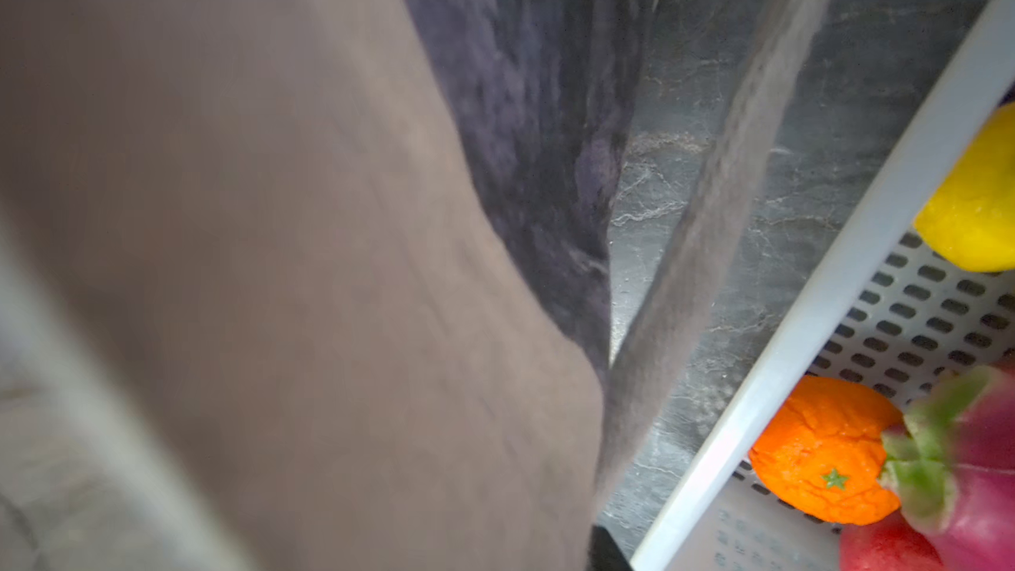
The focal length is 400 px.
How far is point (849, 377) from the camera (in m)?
0.214
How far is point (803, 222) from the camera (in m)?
0.207
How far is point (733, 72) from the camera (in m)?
0.200
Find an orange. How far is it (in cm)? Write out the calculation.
Location: (818, 455)
Opposite edges: (801, 510), (882, 397)
Size in the image = √((882 − 801)² + (510 − 397)²) = 139 px
Physical size ≈ 6.3 cm
Depth = focal length × physical size ÷ size in the image = 400 × 6.3 ÷ 139 = 18.1 cm
